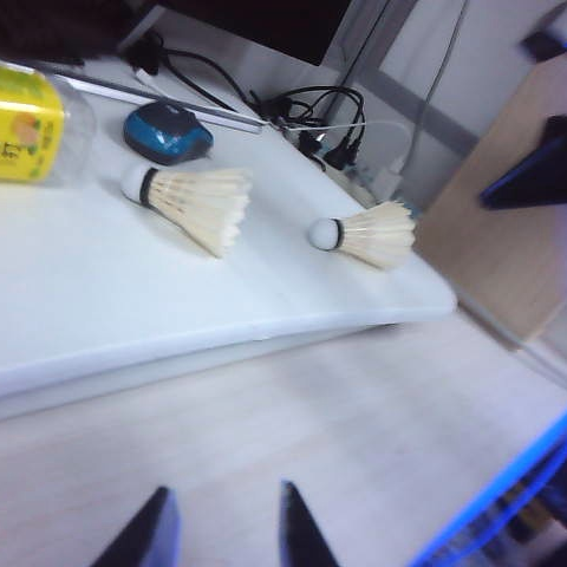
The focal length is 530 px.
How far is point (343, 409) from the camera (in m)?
0.41
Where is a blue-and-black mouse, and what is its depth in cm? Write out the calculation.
Pixel: (165, 132)
Edges: (127, 119), (207, 149)
Size in the image = sqrt((207 - 127)**2 + (149 - 119)**2) = 85 px
True size ~ 7.5 cm
Depth = focal length * true size / size in the image = 530 * 7.5 / 85 = 46.8 cm
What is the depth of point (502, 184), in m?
0.38
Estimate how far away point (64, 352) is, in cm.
23.9
